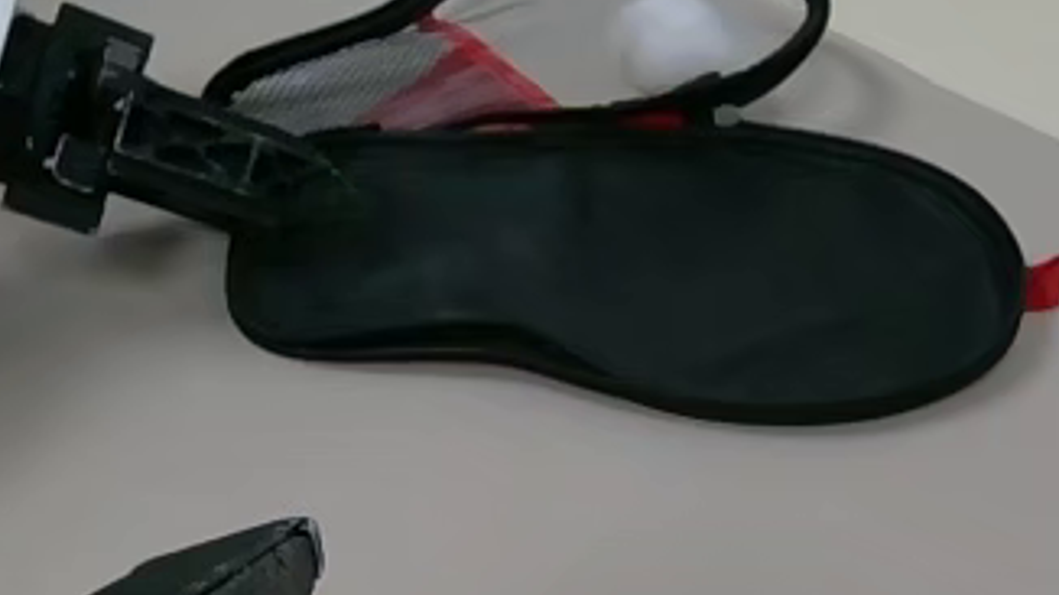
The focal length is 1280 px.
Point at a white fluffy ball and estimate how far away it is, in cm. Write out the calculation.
Location: (670, 34)
Edge pixels: (621, 54), (723, 20)
Span in pixels = √((723 - 621)² + (54 - 20)²) = 108 px
Actual span ≈ 4.6 cm
Depth = focal length × actual span / span in pixels = 1280 × 4.6 / 108 = 54.5 cm
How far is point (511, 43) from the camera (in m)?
0.607
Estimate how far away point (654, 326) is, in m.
0.406
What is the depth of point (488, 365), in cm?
41.2
